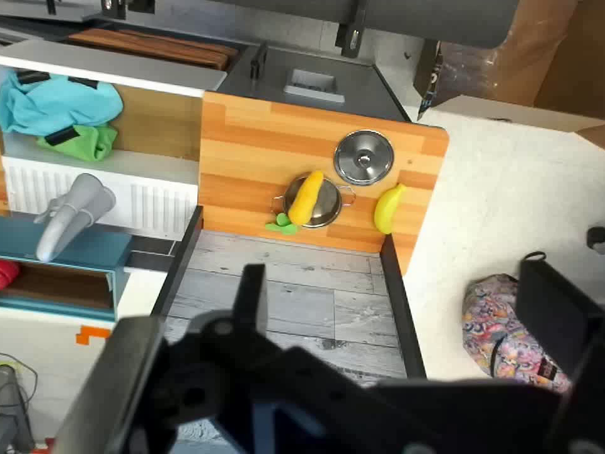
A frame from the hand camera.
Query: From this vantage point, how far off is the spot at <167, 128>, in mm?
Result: 842 millimeters
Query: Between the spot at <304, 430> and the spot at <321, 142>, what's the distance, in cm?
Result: 67.2 centimeters
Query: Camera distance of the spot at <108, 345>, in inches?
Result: 4.1 inches
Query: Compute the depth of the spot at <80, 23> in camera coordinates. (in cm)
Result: 102.9 centimeters
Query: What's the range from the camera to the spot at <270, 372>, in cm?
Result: 9.0 centimeters
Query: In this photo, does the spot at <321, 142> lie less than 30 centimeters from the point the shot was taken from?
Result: No
